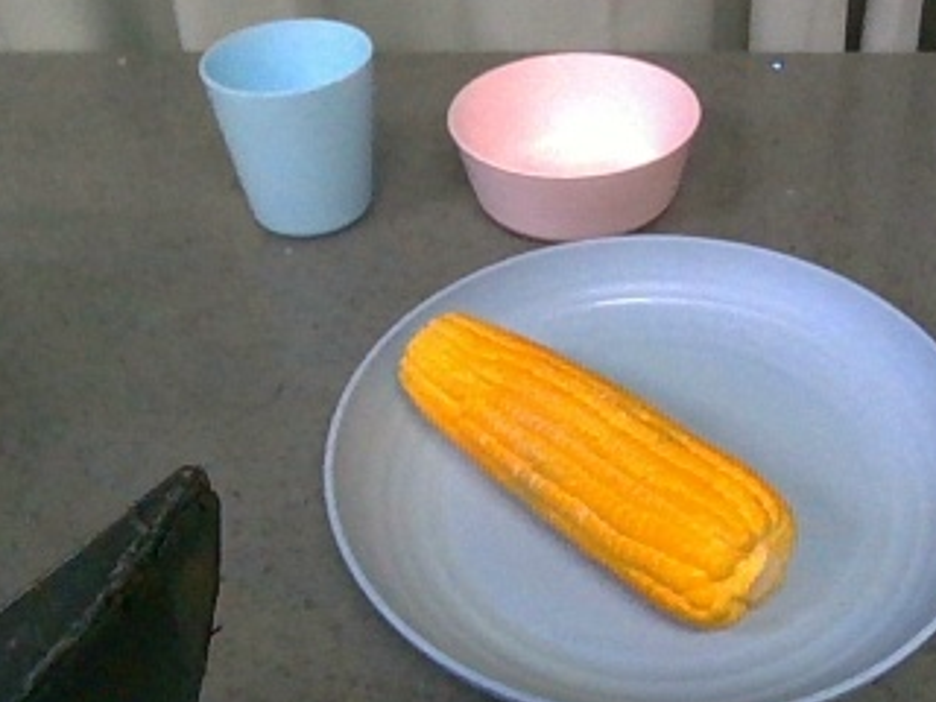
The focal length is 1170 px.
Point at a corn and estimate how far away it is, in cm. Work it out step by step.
Pixel: (680, 519)
Opposite edges: (550, 523), (642, 399)
Size in pixels = sqrt((642 - 550)^2 + (523 - 399)^2) = 154 px
Actual size: about 5.0 cm
Distance from the camera = focal length * actual size / size in pixels = 1170 * 5.0 / 154 = 38.0 cm
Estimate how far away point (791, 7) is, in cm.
69.6
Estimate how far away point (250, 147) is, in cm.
52.8
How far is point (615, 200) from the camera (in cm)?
53.7
